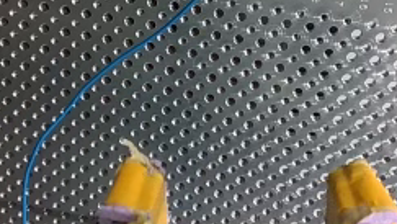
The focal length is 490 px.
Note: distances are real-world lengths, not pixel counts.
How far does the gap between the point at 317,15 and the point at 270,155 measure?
0.460 ft

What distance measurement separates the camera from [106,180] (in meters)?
0.52

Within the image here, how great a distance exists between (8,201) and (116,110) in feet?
0.56

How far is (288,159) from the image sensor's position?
46.3cm

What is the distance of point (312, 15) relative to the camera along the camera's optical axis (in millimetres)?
408

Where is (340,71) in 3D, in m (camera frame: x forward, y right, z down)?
(0.420, 0.124, -0.036)

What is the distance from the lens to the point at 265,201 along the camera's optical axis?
0.48 m

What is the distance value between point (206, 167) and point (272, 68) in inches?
4.79

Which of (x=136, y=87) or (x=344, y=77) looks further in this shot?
(x=136, y=87)

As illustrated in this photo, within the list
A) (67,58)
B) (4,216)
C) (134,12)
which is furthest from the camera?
(4,216)

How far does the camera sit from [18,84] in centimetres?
49.5

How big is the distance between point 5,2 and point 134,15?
12.3 centimetres

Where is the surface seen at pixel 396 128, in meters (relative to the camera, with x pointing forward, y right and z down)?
(0.428, 0.177, 0.015)

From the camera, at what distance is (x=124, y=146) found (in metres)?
0.49

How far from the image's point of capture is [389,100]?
16.53 inches

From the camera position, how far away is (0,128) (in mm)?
522

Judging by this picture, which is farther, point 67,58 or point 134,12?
point 67,58

